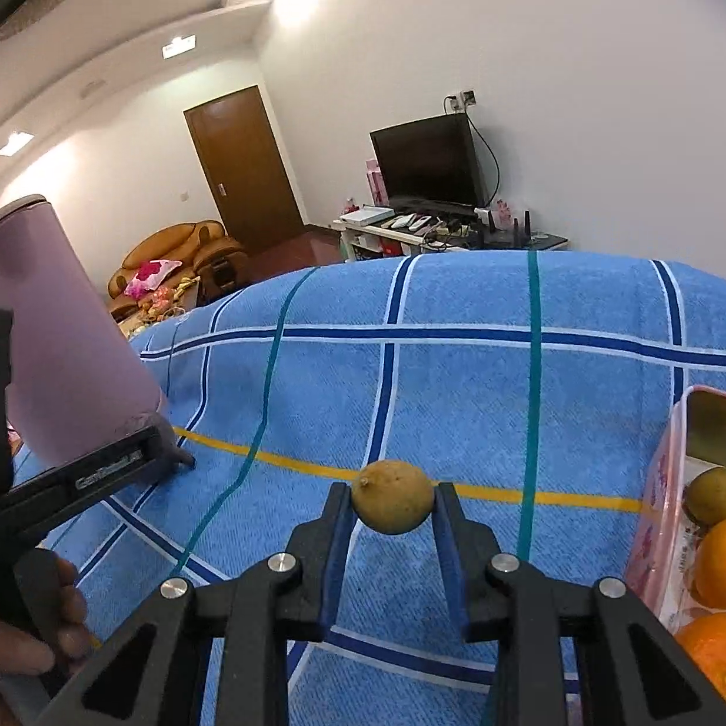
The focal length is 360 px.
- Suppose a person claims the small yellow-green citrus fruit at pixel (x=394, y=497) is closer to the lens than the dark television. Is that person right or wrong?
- right
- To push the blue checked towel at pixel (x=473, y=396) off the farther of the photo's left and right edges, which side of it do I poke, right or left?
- right
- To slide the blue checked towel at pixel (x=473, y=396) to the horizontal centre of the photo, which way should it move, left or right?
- left
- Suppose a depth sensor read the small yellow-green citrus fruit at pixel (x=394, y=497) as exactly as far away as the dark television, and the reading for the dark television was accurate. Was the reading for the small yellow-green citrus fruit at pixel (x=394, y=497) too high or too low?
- too high
